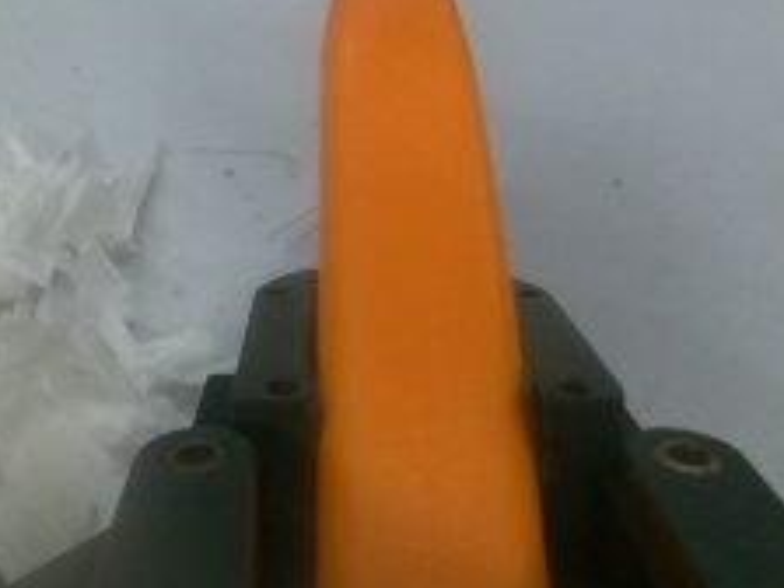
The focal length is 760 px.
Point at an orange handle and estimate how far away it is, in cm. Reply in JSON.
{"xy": [432, 579], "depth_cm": 7.2}
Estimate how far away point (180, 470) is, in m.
0.070
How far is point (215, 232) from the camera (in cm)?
17.2
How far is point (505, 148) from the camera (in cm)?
18.2
